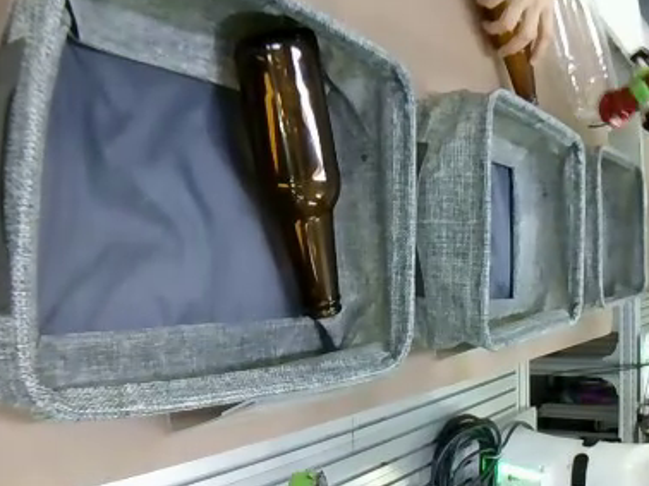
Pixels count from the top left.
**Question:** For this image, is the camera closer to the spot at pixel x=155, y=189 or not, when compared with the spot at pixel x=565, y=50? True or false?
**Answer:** True

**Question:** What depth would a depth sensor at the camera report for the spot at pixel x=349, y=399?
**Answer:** Approximately 496 millimetres

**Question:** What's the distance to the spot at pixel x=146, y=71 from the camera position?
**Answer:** Approximately 361 millimetres

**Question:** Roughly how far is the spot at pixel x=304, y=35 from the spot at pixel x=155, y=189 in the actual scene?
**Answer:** Approximately 136 millimetres

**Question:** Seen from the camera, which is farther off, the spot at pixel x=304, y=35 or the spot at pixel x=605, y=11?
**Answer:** The spot at pixel x=605, y=11

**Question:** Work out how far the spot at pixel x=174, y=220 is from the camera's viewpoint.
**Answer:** Approximately 374 millimetres

